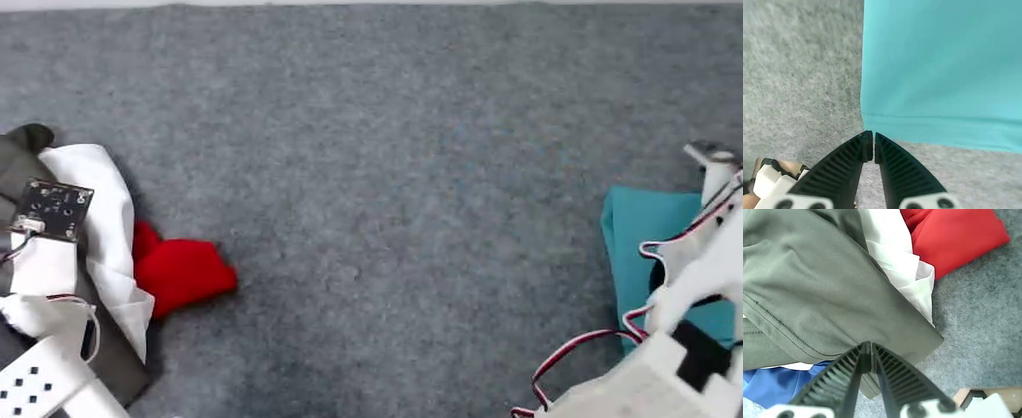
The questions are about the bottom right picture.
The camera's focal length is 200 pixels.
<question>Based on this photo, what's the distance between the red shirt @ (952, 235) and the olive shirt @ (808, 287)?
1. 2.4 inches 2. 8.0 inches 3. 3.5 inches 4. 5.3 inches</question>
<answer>4</answer>
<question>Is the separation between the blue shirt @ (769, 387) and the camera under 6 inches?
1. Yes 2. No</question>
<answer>2</answer>
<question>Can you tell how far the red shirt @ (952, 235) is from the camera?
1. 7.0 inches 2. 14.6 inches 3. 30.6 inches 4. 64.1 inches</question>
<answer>1</answer>
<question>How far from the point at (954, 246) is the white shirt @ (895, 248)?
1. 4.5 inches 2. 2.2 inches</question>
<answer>2</answer>
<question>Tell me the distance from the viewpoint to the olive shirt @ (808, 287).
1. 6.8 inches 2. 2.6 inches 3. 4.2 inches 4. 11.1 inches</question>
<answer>1</answer>
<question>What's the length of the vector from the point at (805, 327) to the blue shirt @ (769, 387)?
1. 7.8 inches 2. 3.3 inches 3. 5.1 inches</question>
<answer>2</answer>
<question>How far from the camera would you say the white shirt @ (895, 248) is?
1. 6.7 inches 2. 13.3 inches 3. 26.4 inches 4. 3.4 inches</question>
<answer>1</answer>
